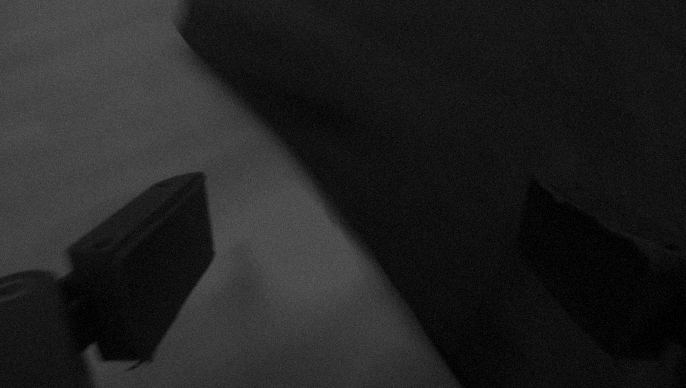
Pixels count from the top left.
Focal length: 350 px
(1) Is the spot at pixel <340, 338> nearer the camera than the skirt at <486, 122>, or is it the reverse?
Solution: spot at pixel <340, 338>
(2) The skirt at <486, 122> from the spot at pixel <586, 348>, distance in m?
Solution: 0.088
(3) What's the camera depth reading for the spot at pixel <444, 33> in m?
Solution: 0.162
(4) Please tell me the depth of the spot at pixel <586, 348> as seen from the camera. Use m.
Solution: 0.102
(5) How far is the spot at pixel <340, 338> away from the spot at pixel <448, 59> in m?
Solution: 0.127
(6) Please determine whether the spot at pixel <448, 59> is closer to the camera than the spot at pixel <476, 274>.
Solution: no
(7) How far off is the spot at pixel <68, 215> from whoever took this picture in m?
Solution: 0.127
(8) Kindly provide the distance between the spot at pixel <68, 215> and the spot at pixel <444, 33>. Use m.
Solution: 0.172
